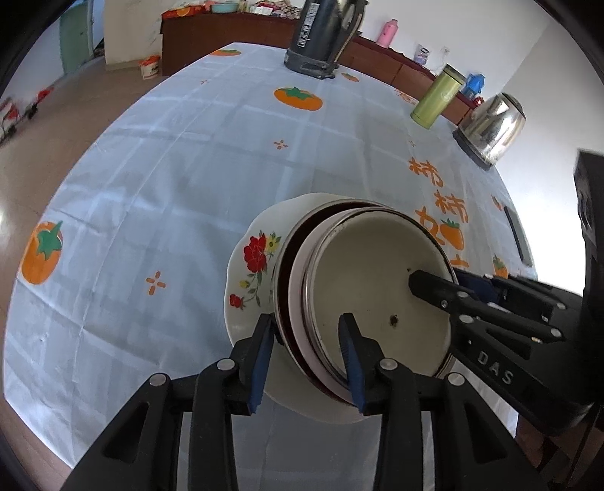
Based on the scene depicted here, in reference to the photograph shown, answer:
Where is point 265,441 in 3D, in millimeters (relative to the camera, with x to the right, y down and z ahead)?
(-30, 140, 138)

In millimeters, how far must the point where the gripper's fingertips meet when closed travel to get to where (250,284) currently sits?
45

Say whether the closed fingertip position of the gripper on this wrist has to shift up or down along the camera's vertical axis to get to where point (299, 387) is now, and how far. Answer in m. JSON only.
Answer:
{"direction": "down", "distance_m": 0.042}

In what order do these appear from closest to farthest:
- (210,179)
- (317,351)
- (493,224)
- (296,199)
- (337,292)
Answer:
(317,351) → (337,292) → (296,199) → (210,179) → (493,224)

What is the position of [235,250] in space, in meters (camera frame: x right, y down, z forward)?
(-0.045, -0.006, 0.149)

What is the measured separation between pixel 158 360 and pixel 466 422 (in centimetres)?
19.1

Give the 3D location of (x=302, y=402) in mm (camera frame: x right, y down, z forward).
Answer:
(-1, 86, 121)

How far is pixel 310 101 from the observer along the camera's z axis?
13.53 inches

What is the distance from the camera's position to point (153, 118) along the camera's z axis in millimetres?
242

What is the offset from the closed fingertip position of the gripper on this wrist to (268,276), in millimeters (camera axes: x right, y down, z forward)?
(-26, -23, 34)

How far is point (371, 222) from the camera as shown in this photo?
13.1 centimetres

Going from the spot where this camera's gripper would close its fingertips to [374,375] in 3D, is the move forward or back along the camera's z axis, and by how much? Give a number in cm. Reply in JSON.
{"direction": "back", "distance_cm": 5.9}

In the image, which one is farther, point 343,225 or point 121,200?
point 121,200

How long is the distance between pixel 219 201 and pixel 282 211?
0.08 meters

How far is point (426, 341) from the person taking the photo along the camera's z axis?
0.13 m

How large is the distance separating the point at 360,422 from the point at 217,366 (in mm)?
157

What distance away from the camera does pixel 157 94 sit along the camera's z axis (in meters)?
0.27

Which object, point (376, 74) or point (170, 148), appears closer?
point (170, 148)

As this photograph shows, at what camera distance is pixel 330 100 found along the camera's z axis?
0.36m

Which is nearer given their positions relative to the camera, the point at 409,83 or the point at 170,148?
the point at 170,148

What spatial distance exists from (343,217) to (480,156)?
2.104ft

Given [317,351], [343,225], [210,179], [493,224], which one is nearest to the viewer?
[317,351]

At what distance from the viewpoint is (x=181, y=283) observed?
0.566 ft

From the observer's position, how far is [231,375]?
2.73 inches

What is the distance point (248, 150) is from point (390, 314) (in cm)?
23.3

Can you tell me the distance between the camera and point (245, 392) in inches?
2.57

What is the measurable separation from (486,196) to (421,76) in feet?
6.23
